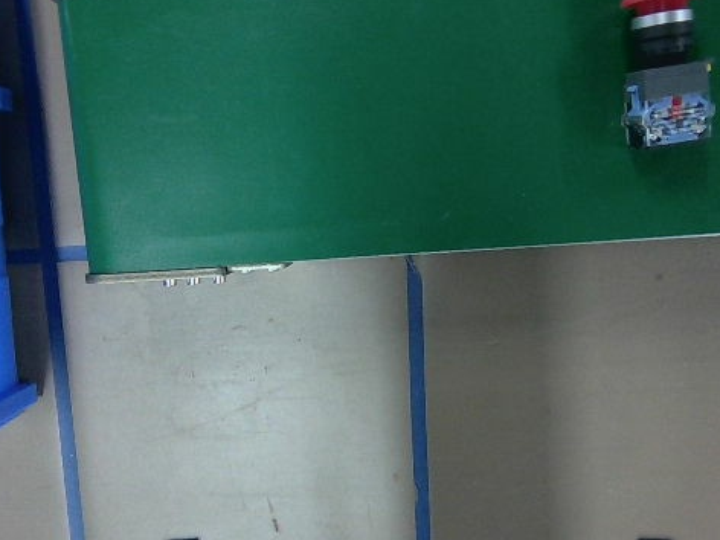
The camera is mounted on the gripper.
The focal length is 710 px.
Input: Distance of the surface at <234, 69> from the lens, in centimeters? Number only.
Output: 38.7
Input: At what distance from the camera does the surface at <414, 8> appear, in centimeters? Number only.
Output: 38.2
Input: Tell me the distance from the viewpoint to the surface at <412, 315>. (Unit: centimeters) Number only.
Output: 46.8
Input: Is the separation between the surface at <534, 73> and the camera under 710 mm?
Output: yes
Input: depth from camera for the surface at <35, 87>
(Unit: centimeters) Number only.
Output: 45.8
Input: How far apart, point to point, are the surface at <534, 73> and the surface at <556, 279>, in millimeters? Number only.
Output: 142
